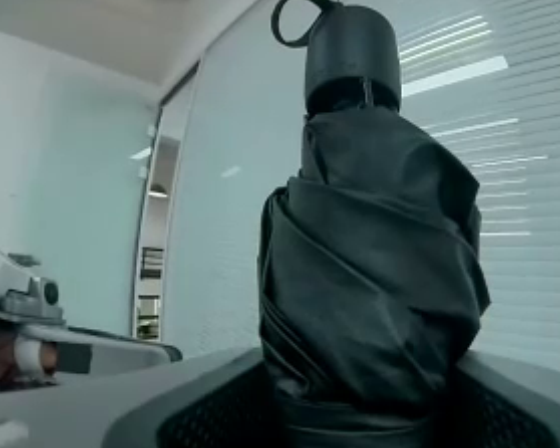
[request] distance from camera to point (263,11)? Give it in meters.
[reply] 1.274 m
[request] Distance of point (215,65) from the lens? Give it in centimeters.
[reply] 162.1 cm
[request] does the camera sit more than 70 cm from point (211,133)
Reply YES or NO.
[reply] YES
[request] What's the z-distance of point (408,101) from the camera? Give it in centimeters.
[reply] 59.7 cm
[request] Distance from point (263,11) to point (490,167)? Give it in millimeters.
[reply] 1316 mm
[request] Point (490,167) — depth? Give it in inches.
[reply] 17.2 in
